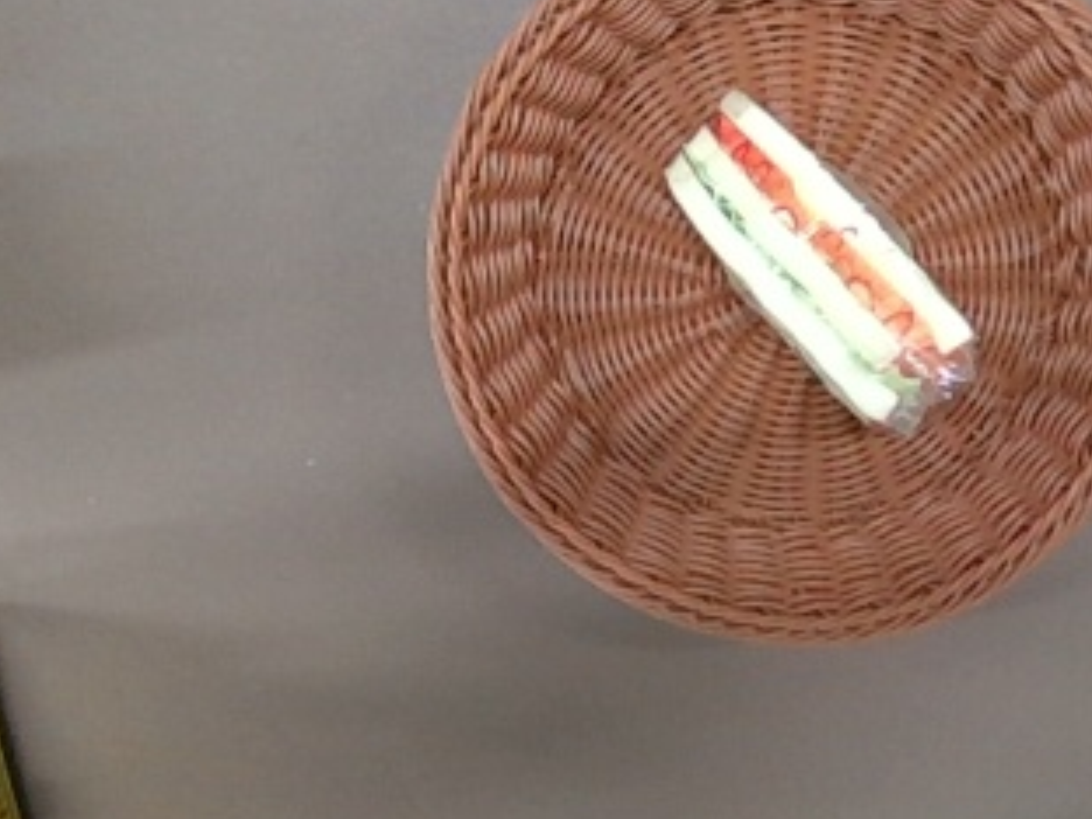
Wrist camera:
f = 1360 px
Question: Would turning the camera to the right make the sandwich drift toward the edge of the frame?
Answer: no

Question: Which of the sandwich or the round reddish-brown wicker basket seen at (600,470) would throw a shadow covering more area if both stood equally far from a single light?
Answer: the round reddish-brown wicker basket

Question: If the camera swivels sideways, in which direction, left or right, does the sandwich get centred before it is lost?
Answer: right

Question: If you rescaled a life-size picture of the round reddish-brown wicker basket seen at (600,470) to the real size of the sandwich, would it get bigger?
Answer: no

